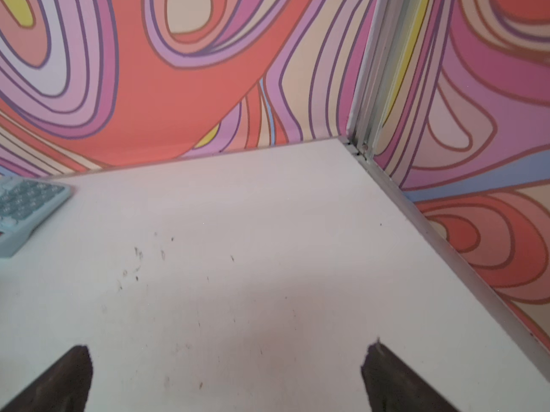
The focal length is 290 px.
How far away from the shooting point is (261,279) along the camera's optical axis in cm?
27.8

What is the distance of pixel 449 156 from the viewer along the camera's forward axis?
37.1cm

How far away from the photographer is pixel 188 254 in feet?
0.952

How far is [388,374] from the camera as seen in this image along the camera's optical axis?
3.42 inches

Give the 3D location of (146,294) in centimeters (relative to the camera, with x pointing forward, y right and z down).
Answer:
(25.5, -12.2, 7.9)

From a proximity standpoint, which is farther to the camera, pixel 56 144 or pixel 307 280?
pixel 56 144

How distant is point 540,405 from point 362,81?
377 millimetres

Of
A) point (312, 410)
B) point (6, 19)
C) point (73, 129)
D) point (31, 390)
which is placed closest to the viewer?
point (31, 390)

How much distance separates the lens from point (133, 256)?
283mm

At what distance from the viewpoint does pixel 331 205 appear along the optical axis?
1.168ft

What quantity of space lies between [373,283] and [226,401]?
162 millimetres

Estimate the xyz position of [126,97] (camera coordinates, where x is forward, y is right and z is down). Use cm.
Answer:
(36.6, -20.8, -14.1)

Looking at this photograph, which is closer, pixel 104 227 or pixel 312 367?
pixel 312 367

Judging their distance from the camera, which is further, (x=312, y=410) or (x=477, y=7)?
(x=477, y=7)

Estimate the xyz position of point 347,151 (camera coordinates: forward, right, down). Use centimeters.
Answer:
(43.9, 10.0, -7.5)

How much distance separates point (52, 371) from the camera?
2.81 inches

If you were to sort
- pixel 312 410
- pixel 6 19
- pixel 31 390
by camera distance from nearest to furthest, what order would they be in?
1. pixel 31 390
2. pixel 312 410
3. pixel 6 19

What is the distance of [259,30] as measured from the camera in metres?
0.371

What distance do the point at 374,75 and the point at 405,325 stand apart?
320 millimetres

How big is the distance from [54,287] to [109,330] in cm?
7.9

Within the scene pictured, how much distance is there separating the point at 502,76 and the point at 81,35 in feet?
1.479

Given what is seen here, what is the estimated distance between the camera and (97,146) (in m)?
0.392

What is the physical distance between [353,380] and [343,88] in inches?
14.79
